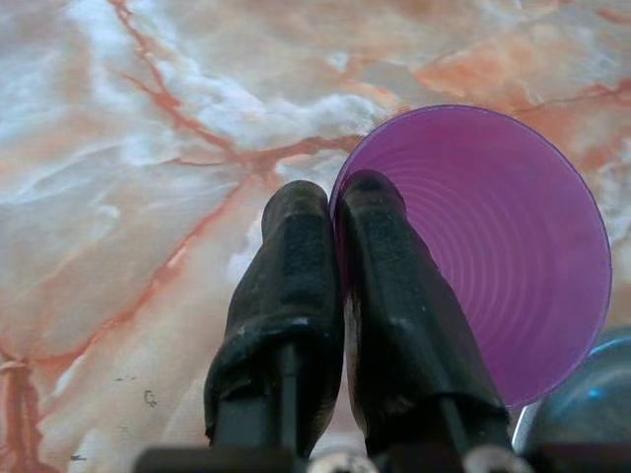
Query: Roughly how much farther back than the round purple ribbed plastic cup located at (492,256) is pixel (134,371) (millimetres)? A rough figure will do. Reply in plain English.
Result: Seen from the camera, pixel (134,371) lies further off than the round purple ribbed plastic cup located at (492,256) by about 48 mm.
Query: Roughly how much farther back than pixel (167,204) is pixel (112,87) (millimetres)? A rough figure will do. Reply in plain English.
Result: Seen from the camera, pixel (112,87) lies further off than pixel (167,204) by about 42 mm.
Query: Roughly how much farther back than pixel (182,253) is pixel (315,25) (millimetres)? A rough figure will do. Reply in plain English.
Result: Seen from the camera, pixel (315,25) lies further off than pixel (182,253) by about 114 mm.
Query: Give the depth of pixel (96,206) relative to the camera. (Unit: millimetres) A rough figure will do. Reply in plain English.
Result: The depth of pixel (96,206) is 217 mm.
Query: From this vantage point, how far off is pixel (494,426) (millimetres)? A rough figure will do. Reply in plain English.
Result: From the viewpoint of this photo, pixel (494,426) is 63 mm away.
